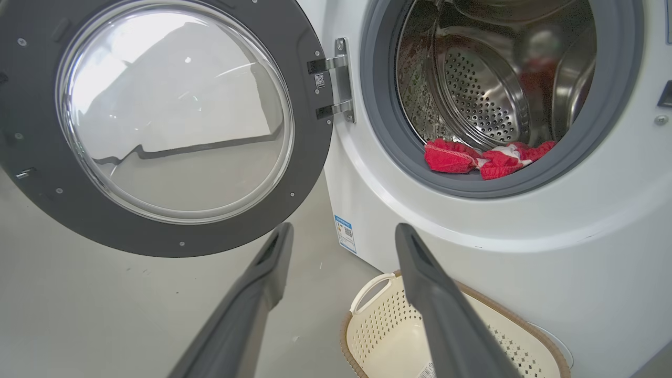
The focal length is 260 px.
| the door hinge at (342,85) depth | 458 mm |
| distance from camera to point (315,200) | 1055 mm |
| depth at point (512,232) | 358 mm |
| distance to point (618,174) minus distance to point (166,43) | -66 mm |
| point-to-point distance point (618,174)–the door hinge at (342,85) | 393 mm |
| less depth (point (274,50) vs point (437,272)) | point (437,272) |
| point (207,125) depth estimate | 376 mm |
